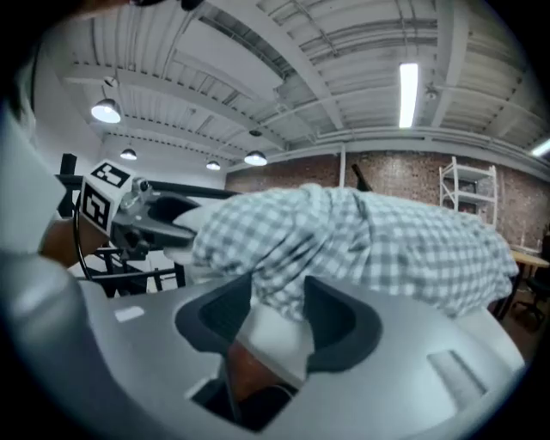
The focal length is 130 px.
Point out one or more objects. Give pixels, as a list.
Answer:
- checked hem [284, 284]

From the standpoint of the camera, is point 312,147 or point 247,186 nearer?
point 312,147

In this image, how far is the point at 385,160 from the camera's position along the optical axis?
215.2 cm

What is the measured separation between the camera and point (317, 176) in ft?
10.635

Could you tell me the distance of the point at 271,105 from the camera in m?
2.236

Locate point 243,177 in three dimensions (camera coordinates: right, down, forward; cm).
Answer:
(-142.6, -158.5, 540.6)

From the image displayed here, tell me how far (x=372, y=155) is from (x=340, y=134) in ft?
2.800

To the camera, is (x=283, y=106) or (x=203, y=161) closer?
(x=283, y=106)

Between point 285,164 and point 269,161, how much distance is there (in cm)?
76.8

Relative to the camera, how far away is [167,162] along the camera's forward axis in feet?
13.696

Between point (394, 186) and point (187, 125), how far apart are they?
5483mm

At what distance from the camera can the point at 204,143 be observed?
12.296 ft

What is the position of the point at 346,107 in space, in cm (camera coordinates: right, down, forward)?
(136.8, -207.6, 192.6)

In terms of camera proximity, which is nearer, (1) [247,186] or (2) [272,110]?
(2) [272,110]

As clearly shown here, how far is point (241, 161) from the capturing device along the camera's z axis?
224.18 inches

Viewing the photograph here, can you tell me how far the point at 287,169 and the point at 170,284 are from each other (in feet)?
23.379

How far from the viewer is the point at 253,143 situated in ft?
13.665

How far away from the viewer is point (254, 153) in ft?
8.970
